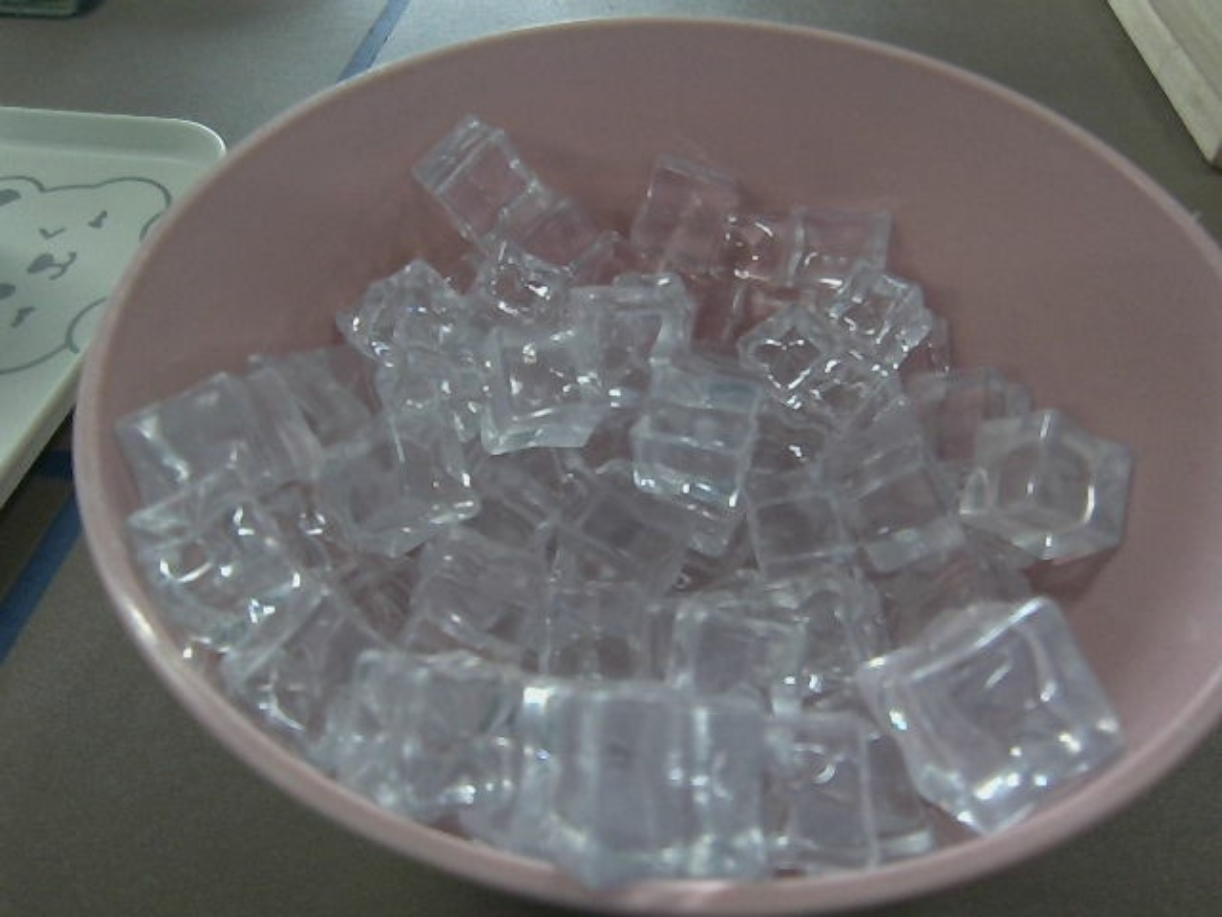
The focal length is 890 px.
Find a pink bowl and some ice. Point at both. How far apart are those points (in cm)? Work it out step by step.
Pink bowl: pixel (1075, 281), depth ≈ 19.2 cm
Ice: pixel (995, 707), depth ≈ 12.0 cm
Difference across the image ≈ 8.7 cm
Depth difference = 19.2 - 12.0 = 7.2 cm
Straight-line distance = √(difference across the image² + depth difference²) = √(8.7² + 7.2²) = 11.3 cm
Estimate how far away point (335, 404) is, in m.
0.180
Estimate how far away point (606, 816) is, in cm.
10.4
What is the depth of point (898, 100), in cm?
21.1
